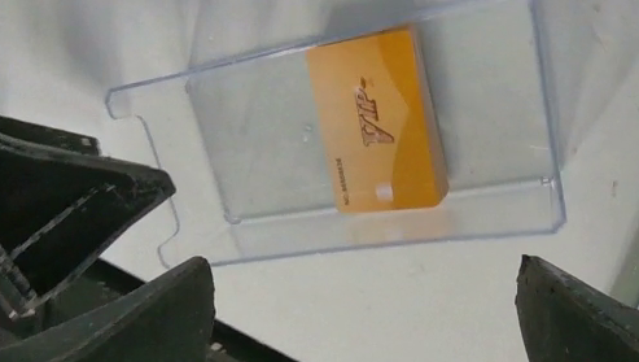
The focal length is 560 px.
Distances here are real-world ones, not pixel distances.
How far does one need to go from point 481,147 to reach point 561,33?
2.52 inches

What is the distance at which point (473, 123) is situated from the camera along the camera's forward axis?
27.2 cm

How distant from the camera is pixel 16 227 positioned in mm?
221

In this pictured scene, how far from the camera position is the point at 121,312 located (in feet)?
0.35

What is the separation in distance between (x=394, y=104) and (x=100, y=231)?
0.14 m

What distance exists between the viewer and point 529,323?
5.18 inches

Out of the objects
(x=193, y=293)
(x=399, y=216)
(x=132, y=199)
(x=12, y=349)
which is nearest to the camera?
(x=12, y=349)

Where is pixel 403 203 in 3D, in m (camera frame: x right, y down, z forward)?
(0.043, 0.011, 0.277)

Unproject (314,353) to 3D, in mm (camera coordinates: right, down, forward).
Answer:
(-3, 109, 350)

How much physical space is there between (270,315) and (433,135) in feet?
0.53

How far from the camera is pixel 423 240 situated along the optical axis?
0.30m

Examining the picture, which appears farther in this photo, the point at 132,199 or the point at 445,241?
the point at 445,241

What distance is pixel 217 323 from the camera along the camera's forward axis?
374mm

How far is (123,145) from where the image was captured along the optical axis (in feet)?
1.17

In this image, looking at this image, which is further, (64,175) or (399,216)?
(399,216)

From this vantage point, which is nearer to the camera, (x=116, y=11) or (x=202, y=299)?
(x=202, y=299)

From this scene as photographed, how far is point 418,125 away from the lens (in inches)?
10.37

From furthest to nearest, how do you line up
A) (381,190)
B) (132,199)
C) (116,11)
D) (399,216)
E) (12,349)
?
1. (116,11)
2. (399,216)
3. (381,190)
4. (132,199)
5. (12,349)

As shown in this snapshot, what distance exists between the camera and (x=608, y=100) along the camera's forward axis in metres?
0.24

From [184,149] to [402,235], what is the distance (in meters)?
0.14

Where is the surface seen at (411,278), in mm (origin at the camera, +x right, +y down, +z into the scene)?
(52, 55, 309)

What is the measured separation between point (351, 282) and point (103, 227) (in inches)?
5.59

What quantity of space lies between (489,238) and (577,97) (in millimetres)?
83
